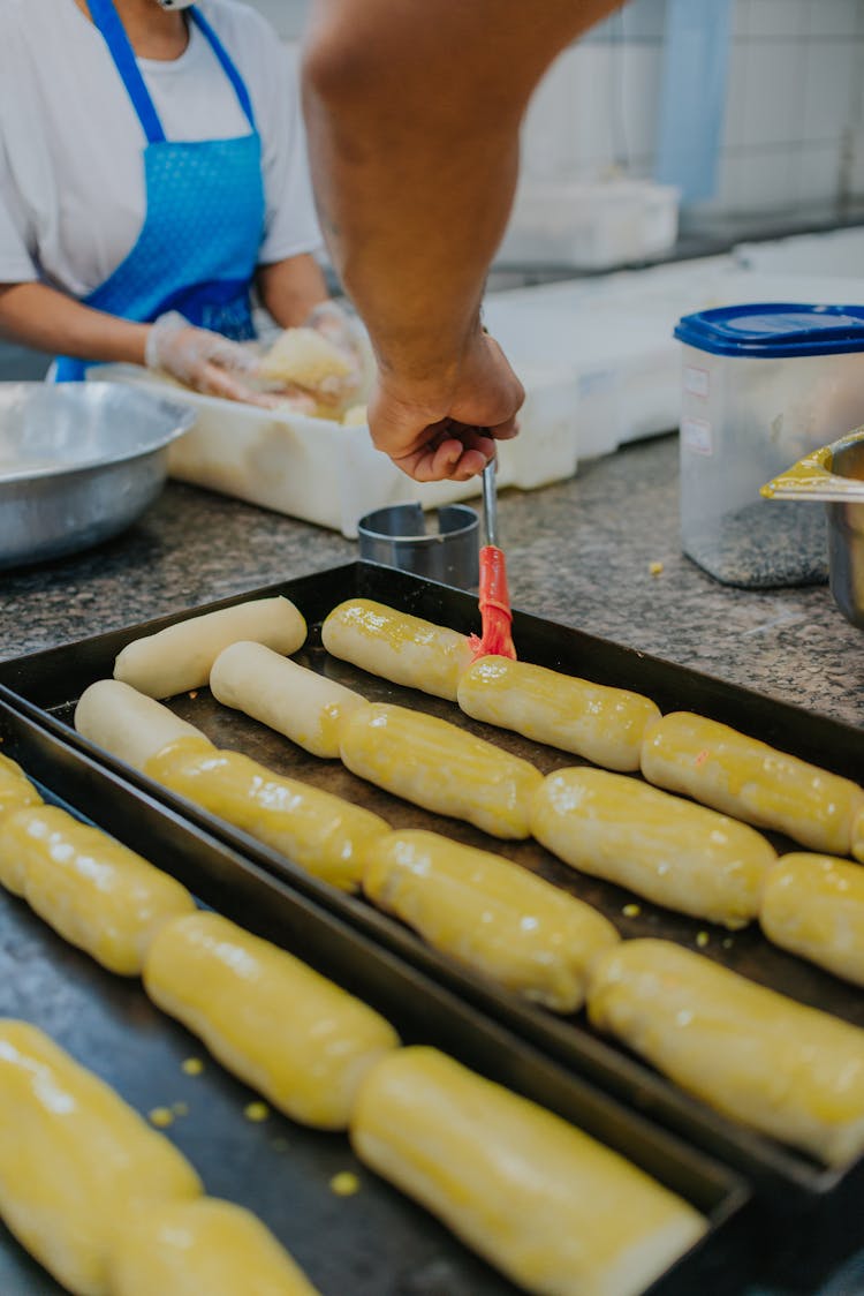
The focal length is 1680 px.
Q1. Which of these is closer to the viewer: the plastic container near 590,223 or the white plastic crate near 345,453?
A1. Closer: the white plastic crate

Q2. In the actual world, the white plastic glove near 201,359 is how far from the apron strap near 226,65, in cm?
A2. It's about 46.0cm.

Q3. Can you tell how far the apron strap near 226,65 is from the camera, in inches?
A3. Roughly 82.4in.

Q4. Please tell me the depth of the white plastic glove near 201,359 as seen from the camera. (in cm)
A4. It's about 187.4cm away.

